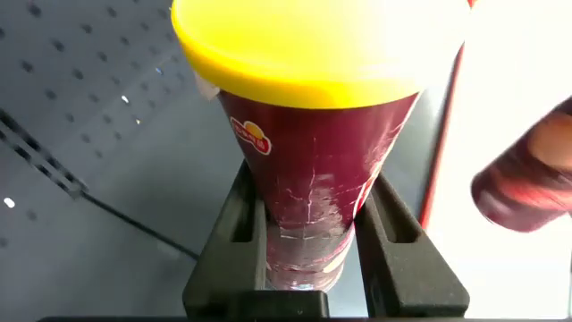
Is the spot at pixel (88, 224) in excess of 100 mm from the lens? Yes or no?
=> Yes.
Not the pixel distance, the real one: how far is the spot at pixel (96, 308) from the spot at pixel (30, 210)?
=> ~101 mm
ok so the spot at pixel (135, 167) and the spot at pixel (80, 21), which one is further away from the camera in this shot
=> The spot at pixel (135, 167) is farther.
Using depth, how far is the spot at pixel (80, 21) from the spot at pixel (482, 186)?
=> About 334 mm, straight-line.
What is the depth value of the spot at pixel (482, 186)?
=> Maybe 228 mm.
